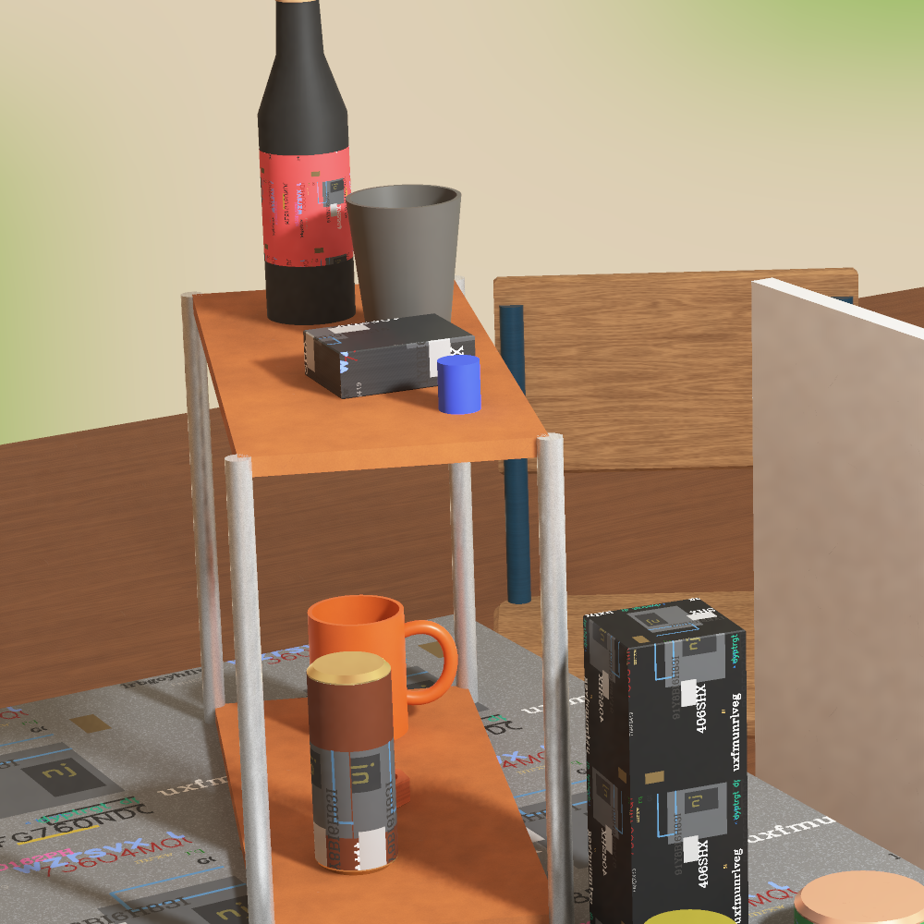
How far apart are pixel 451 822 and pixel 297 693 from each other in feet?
1.018

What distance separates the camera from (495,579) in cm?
565.4

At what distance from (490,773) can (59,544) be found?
3.627 m

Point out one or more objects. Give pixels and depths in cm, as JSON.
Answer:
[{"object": "can", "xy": [352, 762], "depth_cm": 216.8}, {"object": "cup", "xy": [405, 249], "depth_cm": 221.1}]

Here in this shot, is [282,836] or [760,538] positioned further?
[760,538]

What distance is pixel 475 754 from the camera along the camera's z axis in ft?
7.839

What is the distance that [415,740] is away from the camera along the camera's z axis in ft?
7.934

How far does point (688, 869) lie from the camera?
2063 millimetres

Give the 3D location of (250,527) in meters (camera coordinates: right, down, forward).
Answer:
(-0.123, 0.038, 2.026)

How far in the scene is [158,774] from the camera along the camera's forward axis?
2.405 meters

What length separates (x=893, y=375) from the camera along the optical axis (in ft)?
8.655

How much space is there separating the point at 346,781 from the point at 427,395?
0.248 meters

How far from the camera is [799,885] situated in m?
2.187

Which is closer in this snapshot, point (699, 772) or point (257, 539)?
point (699, 772)

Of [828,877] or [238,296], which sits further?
[238,296]

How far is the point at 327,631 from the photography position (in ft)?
7.850

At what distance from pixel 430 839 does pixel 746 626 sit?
5.855ft

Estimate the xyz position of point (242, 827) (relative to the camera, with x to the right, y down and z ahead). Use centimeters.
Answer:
(-14.4, 23.9, 227.6)
